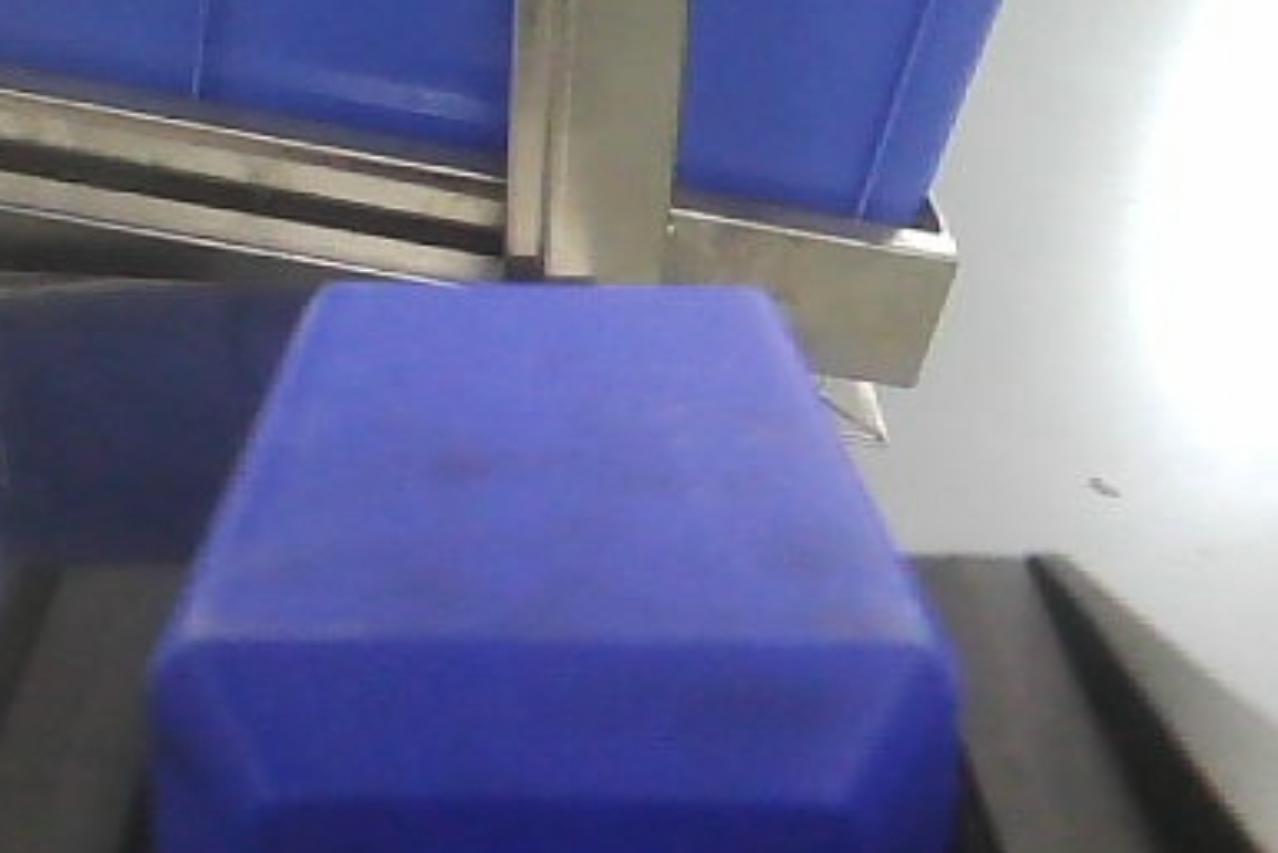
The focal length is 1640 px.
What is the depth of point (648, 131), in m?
0.618
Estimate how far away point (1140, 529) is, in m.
1.667
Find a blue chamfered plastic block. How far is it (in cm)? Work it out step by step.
Location: (556, 678)
Edge pixels: (154, 680), (954, 680)
Span in pixels = 954 - 154 = 800 px
Actual span ≈ 3.9 cm
Distance = focal length * actual span / span in pixels = 1640 * 3.9 / 800 = 8.0 cm
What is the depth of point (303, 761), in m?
0.076
